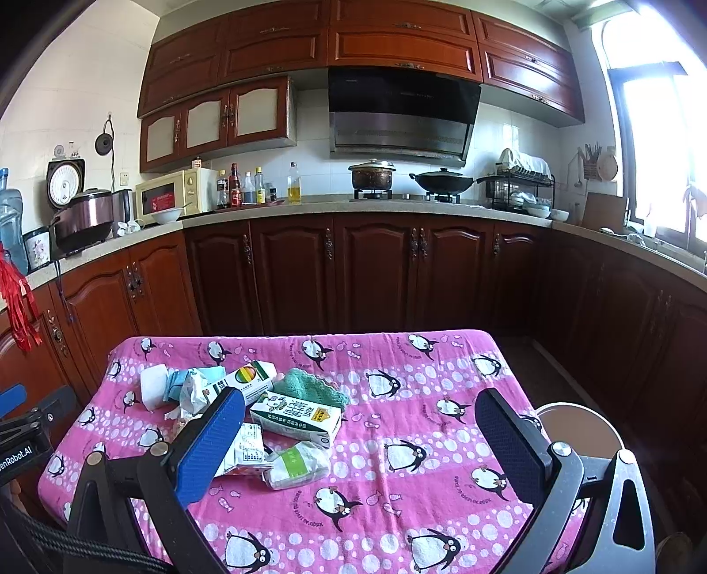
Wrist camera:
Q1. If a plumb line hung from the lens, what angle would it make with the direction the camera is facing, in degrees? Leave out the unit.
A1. 71

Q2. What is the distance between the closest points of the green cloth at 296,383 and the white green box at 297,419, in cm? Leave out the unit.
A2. 1

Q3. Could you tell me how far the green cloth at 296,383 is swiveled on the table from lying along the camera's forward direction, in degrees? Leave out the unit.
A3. 70

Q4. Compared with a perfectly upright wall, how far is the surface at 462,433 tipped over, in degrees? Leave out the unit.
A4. 90

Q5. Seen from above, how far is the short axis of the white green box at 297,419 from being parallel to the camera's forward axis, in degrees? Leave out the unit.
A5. 15

